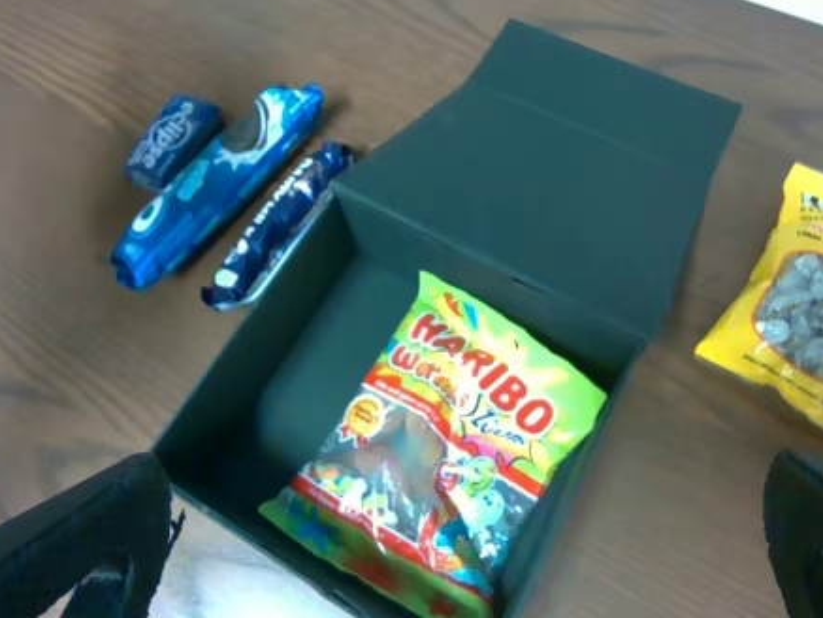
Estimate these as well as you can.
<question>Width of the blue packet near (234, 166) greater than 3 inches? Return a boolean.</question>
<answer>False</answer>
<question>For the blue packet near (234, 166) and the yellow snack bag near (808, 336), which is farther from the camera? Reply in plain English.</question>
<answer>Measured from the camera, the farther of the blue packet near (234, 166) and the yellow snack bag near (808, 336) is the blue packet.</answer>
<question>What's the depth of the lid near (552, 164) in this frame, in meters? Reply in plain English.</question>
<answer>The camera sees the lid near (552, 164) at a depth of 0.421 meters.</answer>
